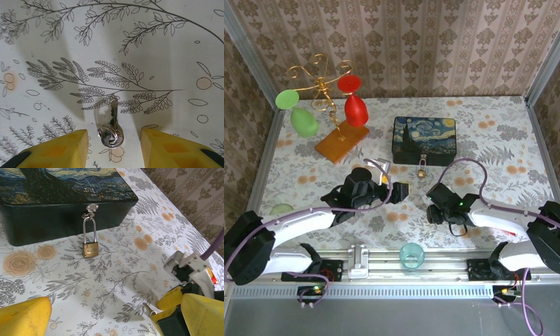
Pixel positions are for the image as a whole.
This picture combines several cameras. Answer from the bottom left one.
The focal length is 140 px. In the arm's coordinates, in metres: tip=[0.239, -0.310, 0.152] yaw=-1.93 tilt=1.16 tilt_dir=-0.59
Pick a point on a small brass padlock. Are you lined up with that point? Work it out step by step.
Small brass padlock: at (89, 249)
Spot straight below the gripper: (73, 329)
Gap right in the image ≈ 0.004 m
Gap up in the image ≈ 0.128 m
Image right, in the arm's axes = (cos(yaw), sin(yaw)) = (cos(-1.93), sin(-1.93)) = (-0.352, -0.936)
Image up, in the arm's axes = (-sin(yaw), cos(yaw)) = (0.936, -0.352)
Move = gap right · image right + gap up · image up = 0.004 · (-0.352, -0.936) + 0.128 · (0.936, -0.352) = (0.118, -0.049) m
New position = tip + move = (0.239, -0.310) + (0.118, -0.049) = (0.357, -0.359) m
Length of the move = √(0.118² + (-0.049)²) = 0.128 m
Lined up (within 0.02 m)? 0.128 ≥ 0.02, so no
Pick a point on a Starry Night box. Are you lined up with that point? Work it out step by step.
Starry Night box: at (66, 189)
Spot straight below the gripper: (73, 329)
Gap right in the image ≈ -0.060 m
Gap up in the image ≈ 0.174 m
Image right, in the arm's axes = (cos(yaw), sin(yaw)) = (cos(-1.93), sin(-1.93)) = (-0.352, -0.936)
Image up, in the arm's axes = (-sin(yaw), cos(yaw)) = (0.936, -0.352)
Move = gap right · image right + gap up · image up = -0.060 · (-0.352, -0.936) + 0.174 · (0.936, -0.352) = (0.184, -0.005) m
New position = tip + move = (0.239, -0.310) + (0.184, -0.005) = (0.423, -0.315) m
Length of the move = √(0.184² + (-0.005)²) = 0.184 m
Lined up (within 0.02 m)? 0.184 ≥ 0.02, so no
